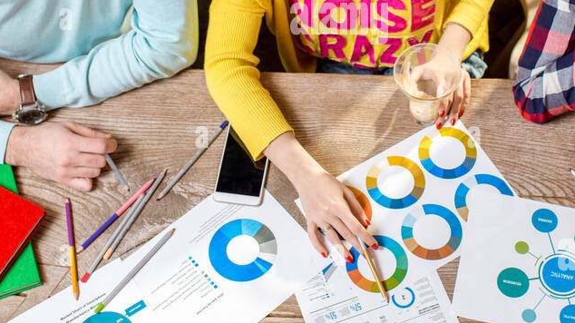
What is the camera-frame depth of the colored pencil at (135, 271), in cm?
127.4
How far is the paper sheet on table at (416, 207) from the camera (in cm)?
135.4
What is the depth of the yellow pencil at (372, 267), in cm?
126.9
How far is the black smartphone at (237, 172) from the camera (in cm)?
137.9
